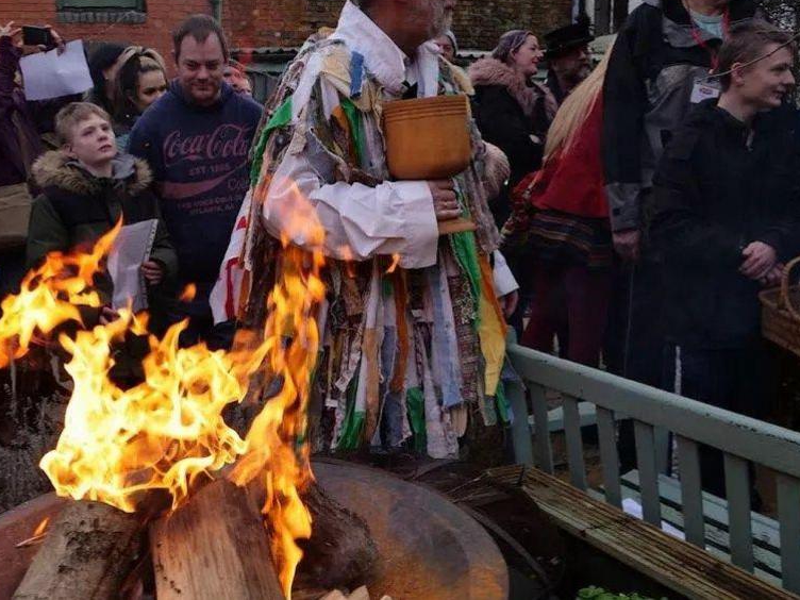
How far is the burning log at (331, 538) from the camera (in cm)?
212.3
